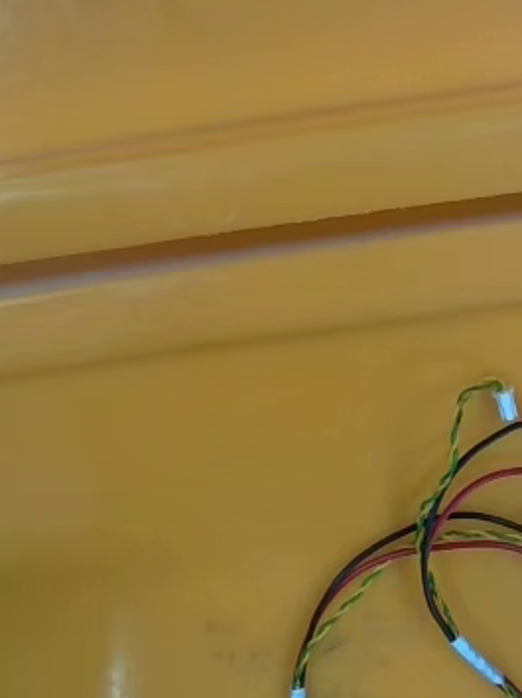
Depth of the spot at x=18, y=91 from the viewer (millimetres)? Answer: 198 millimeters.
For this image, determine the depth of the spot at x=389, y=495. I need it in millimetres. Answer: 221 millimeters.
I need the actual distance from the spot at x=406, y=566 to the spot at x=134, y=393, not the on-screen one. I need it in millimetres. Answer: 94 millimeters.
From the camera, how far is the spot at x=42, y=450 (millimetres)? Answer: 223 millimeters.
